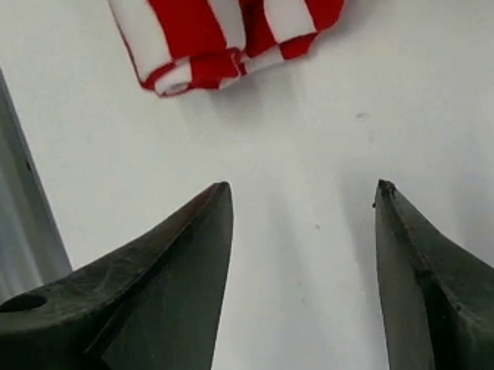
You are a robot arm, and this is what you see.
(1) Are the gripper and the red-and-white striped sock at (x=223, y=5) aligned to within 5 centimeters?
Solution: yes
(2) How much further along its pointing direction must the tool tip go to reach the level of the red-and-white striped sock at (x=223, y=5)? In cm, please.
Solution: 5.5 centimeters.
